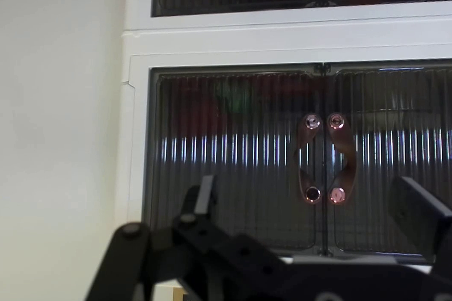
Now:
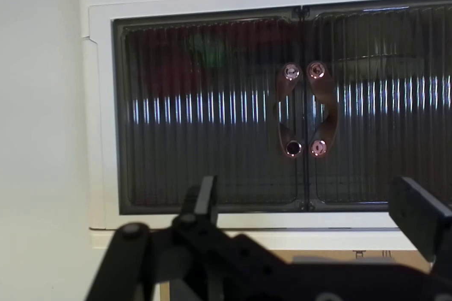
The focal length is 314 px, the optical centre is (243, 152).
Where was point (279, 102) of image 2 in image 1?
[300, 149]
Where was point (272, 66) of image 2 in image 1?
[294, 115]
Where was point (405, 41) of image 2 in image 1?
[422, 97]
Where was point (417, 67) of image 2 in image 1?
[433, 121]
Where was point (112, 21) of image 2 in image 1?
[150, 69]
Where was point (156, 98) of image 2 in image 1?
[184, 139]
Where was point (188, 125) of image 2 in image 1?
[212, 165]
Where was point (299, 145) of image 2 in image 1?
[318, 191]
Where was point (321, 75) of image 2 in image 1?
[341, 125]
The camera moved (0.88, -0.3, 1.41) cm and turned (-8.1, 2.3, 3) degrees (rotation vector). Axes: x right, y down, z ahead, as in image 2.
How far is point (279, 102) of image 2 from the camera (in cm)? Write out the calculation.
Match in image 1: (300, 149)
Lens distortion: small
With the camera's turn undone = (300, 149) rotated by (8.1, -2.3, -3) degrees = (286, 102)
Shift in x = 286 - 279 = 7 px, too small to triangulate
Depth ≈ 32.6 cm
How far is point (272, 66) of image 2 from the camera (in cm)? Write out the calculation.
Match in image 1: (294, 115)
Lens distortion: small
With the camera's turn undone = (294, 115) rotated by (8.1, -2.3, -3) degrees = (279, 67)
Shift in x = 279 - 272 = 7 px, too small to triangulate
Depth ≈ 32.8 cm
